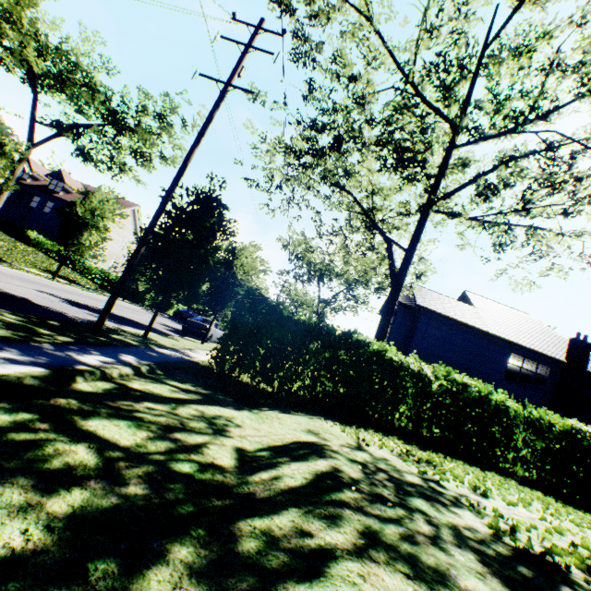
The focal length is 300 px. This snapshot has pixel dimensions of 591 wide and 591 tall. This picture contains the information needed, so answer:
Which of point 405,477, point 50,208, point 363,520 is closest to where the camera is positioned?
point 363,520

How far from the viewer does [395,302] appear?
12070 millimetres

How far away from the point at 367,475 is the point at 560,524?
353 centimetres

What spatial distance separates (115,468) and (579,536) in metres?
7.17

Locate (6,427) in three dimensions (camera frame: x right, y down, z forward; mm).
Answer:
(-2827, 1289, 2895)

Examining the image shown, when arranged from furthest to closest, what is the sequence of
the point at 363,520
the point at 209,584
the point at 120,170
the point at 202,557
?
the point at 120,170 → the point at 363,520 → the point at 202,557 → the point at 209,584

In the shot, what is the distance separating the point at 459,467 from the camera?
7.03 m

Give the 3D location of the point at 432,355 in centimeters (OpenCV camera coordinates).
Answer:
(912, 396, 1966)

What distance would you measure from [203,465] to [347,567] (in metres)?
1.98

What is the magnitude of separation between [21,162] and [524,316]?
39.6 meters

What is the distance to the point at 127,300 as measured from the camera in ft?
102

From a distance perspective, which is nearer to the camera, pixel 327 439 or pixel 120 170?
pixel 327 439

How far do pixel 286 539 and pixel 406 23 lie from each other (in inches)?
454

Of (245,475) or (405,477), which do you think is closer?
(245,475)

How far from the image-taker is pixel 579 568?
3.43m

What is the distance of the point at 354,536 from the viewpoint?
2.56 meters

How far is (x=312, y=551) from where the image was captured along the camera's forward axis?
2279 millimetres

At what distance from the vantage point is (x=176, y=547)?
211 cm

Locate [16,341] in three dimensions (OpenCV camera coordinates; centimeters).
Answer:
(-483, 79, 511)

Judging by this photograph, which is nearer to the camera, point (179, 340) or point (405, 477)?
point (405, 477)

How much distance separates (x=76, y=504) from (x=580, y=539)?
271 inches

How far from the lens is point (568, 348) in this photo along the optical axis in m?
19.5

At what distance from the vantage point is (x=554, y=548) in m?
3.68
